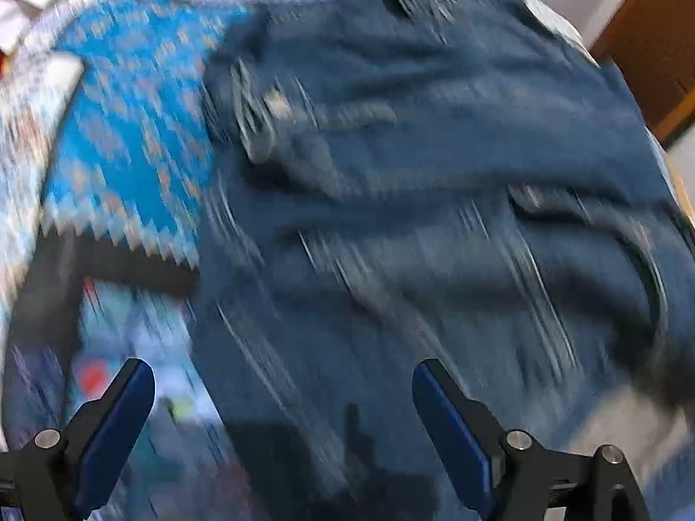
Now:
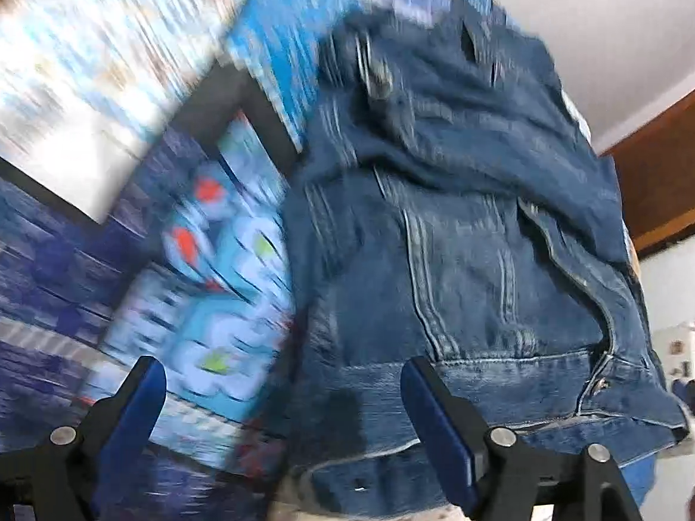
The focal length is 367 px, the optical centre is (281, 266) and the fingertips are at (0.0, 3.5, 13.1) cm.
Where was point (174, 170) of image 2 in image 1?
[40, 385]
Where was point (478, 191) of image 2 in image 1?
[450, 199]
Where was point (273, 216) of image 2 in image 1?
[181, 365]
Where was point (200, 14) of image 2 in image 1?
[18, 168]
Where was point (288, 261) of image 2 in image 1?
[214, 408]
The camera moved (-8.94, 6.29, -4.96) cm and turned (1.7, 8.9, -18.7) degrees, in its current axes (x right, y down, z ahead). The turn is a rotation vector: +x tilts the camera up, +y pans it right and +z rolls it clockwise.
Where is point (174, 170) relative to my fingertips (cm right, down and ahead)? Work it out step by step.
In image 1: (40, 385)
Lens distortion: too large to triangulate
Depth ≈ 17.1 cm
Right of the camera ≈ -5.3 cm
Down from the camera ≈ -4.7 cm
Offset = (right, down, depth) − fingertips = (-5.3, -4.7, 17.1) − (0.0, 3.5, 13.1) = (-5.3, -8.2, 4.0) cm
Between the fingers? no
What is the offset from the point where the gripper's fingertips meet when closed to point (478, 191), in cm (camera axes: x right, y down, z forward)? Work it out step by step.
In image 1: (450, 199)
Lens distortion: too large to triangulate
Depth ≈ 27.1 cm
Right of the camera ≈ 16.5 cm
Down from the camera ≈ -6.3 cm
Offset = (right, down, depth) − fingertips = (16.5, -6.3, 27.1) − (0.0, 3.5, 13.1) = (16.5, -9.8, 14.0) cm
Between the fingers? no
